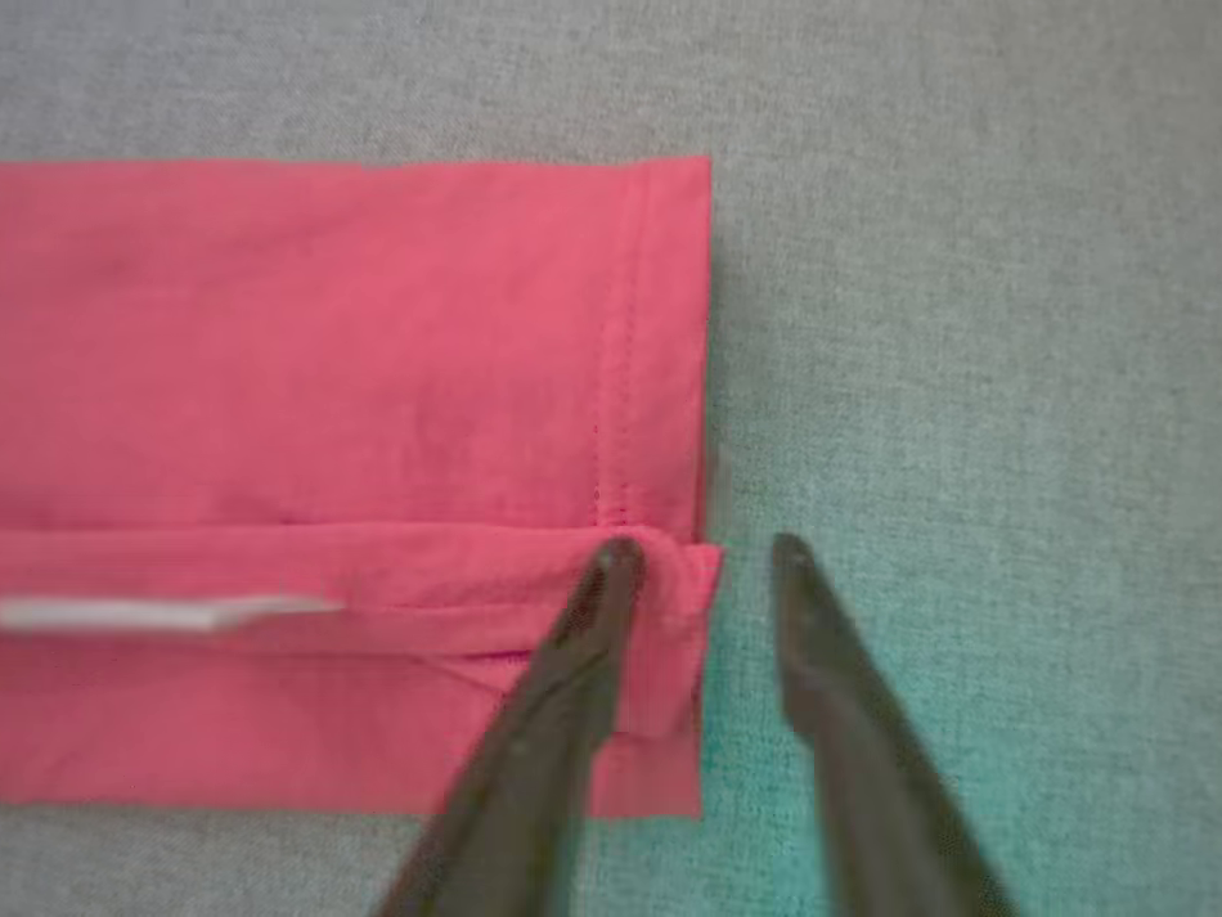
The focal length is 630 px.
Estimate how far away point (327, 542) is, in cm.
11.0
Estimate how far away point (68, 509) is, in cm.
11.2
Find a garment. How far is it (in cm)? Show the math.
Pixel: (299, 381)
Edge pixels: (293, 165), (293, 807)
Span in pixels = 807 - 165 = 642 px
Actual span: about 12.7 cm
Distance = focal length * actual span / span in pixels = 630 * 12.7 / 642 = 12.5 cm
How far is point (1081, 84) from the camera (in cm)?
14.7
